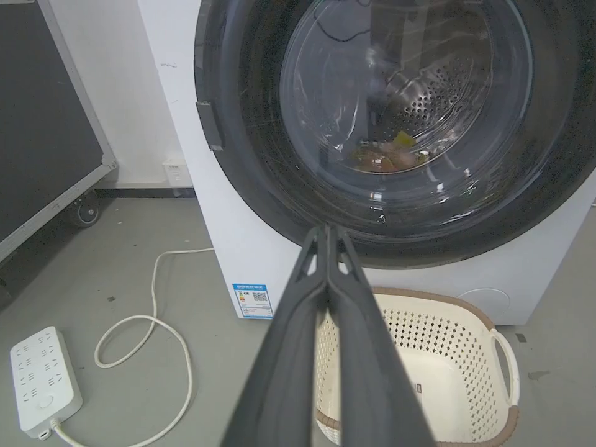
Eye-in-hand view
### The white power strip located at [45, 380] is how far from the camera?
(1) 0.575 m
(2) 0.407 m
1

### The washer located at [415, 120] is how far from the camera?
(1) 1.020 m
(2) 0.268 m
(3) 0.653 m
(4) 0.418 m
4

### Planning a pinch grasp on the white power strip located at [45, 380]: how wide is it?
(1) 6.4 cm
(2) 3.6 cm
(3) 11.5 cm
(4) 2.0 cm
3

